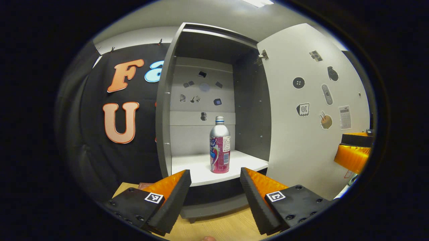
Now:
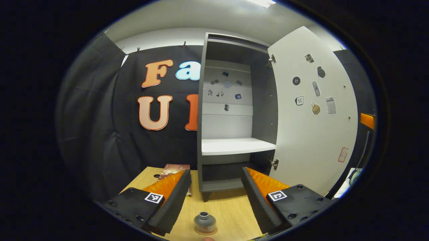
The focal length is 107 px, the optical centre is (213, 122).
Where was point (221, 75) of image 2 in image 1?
[197, 76]
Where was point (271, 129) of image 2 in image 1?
[261, 142]
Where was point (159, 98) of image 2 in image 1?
[124, 105]
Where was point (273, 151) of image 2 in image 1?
[265, 170]
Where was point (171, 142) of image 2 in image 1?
[142, 157]
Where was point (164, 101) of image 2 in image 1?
[130, 109]
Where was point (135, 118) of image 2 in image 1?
[102, 129]
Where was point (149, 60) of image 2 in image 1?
[120, 60]
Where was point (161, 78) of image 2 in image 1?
[128, 80]
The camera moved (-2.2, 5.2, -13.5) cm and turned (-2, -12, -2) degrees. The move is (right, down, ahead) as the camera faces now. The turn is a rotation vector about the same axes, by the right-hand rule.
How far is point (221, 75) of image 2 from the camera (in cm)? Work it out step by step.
In image 1: (197, 76)
Lens distortion: too large to triangulate
Depth by eye ≈ 68.4 cm
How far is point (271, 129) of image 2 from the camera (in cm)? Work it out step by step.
In image 1: (261, 142)
Lens distortion: too large to triangulate
Depth by eye ≈ 50.6 cm
